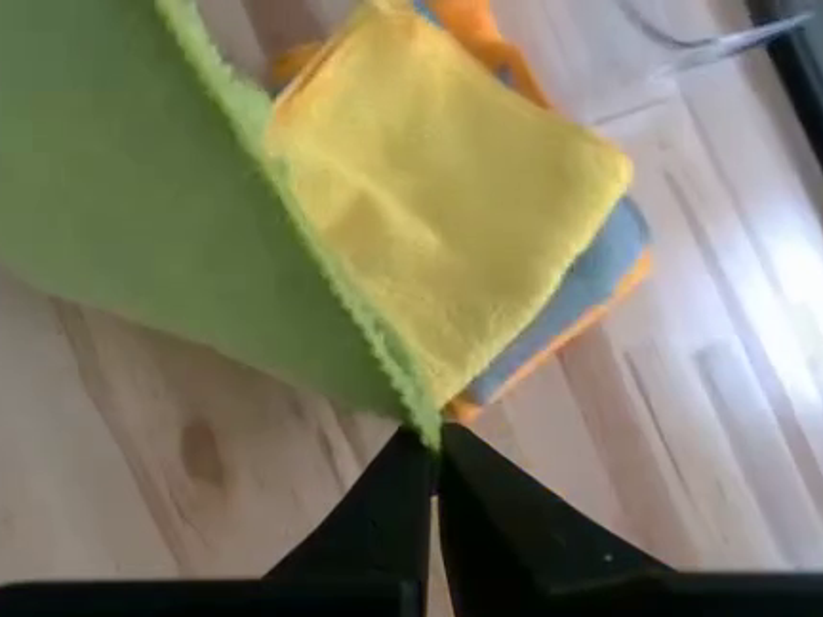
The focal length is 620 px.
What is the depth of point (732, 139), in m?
0.422
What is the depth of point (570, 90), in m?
0.382
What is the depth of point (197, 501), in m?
0.277
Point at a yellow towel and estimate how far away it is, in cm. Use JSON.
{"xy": [458, 189], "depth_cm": 27.3}
